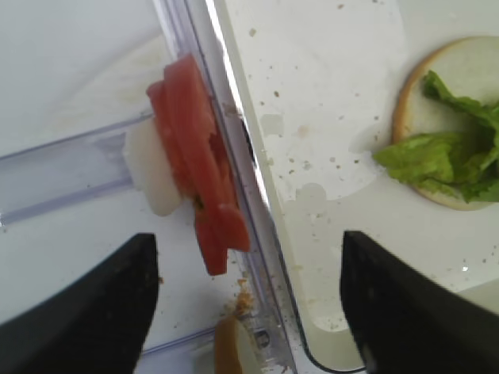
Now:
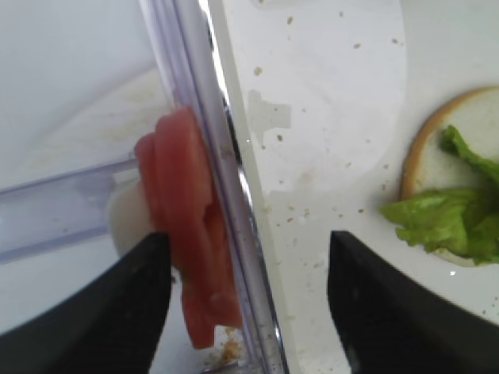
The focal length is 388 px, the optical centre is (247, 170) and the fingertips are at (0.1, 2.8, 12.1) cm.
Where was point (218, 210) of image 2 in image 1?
[224, 152]
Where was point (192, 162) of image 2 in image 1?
[197, 93]
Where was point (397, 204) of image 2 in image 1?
[387, 148]
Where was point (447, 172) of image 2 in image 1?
[433, 118]
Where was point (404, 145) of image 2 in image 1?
[392, 97]
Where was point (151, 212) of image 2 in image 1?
[163, 141]
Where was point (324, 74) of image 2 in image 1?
[313, 33]
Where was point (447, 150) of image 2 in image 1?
[430, 95]
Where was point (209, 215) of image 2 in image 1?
[214, 142]
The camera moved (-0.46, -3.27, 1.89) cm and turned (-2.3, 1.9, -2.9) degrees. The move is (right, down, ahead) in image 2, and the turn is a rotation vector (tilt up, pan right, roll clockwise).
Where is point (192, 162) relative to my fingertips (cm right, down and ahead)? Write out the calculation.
In image 1: (197, 93)
Lens distortion: small
Without the rotation = (197, 93) rotated by (2.3, -1.9, 2.9) degrees = (188, 73)
Shift in y = 73 - 162 = -89 px
Pixels from centre = 73 - 170 = -97 px
Depth = (focal length × move down - pixels from centre × move ahead) / shift = (388 × (-3.27) - (-97) × 1.89) / (-89) = (-1268.76 - (-183.33)) / (-89) = -1085.43 / (-89) = 12.2 cm
Right of the camera = (x - centre x) × depth / focal length = (192 - 247) × 12.2 / 388 = -1.7 cm
Down from the camera = (y - centre y) × depth / focal length = (162 - 170) × 12.2 / 388 = -0.3 cm
Offset = (right, down, depth) - fingertips = (-1.7, -0.3, 12.2) - (0.1, 2.8, 12.1) = (-1.8, -3.1, 0.1) cm
Would the fingertips close on that exact spot? no
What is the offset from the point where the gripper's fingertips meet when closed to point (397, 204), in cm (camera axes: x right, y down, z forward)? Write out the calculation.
In image 1: (387, 148)
Lens distortion: small
Without the rotation = (387, 148) rotated by (2.3, -1.9, 2.9) degrees = (374, 139)
Shift in y = 139 - 204 = -65 px
Pixels from centre = 139 - 170 = -31 px
Depth = (focal length × move down - pixels from centre × move ahead) / shift = (388 × (-3.27) - (-31) × 1.89) / (-65) = (-1268.76 - (-58.59)) / (-65) = -1210.17 / (-65) = 18.6 cm
Right of the camera = (x - centre x) × depth / focal length = (397 - 247) × 18.6 / 388 = 7.2 cm
Down from the camera = (y - centre y) × depth / focal length = (204 - 170) × 18.6 / 388 = 1.6 cm
Offset = (right, down, depth) - fingertips = (7.2, 1.6, 18.6) - (0.1, 2.8, 12.1) = (7.1, -1.2, 6.5) cm
Would the fingertips close on that exact spot? no
